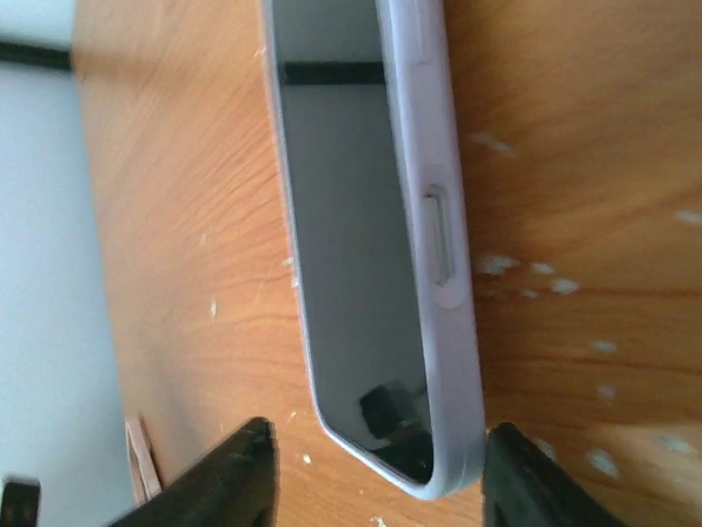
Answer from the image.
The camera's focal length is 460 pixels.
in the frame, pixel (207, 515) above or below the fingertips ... below
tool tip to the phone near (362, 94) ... 0.078 m
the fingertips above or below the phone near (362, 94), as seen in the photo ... below
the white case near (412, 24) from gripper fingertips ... 0.082 m
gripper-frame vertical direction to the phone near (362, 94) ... up
